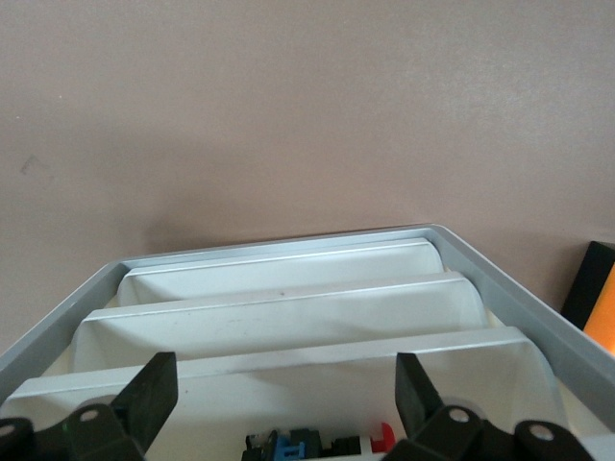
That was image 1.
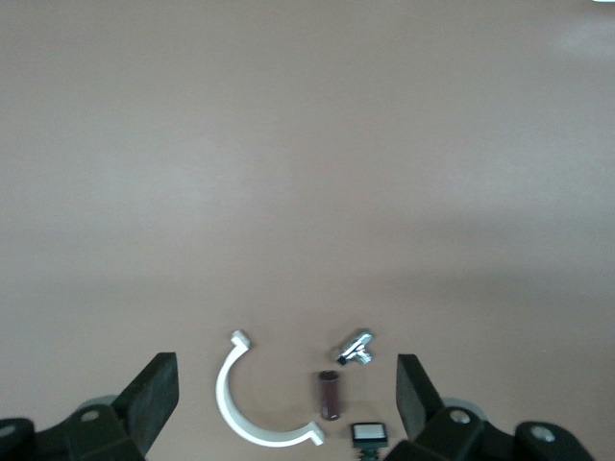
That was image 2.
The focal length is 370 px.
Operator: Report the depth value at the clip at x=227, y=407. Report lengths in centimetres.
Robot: 53.4
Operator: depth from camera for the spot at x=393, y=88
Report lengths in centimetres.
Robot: 50.1
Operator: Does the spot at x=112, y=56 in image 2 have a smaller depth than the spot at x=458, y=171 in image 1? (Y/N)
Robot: N
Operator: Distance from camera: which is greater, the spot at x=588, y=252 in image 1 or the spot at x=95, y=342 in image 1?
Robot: spot at x=588, y=252 in image 1
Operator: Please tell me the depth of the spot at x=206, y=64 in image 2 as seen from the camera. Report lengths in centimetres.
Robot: 50.7
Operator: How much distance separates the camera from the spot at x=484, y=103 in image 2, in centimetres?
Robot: 49.8
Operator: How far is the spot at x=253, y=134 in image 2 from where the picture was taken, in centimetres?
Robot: 51.3
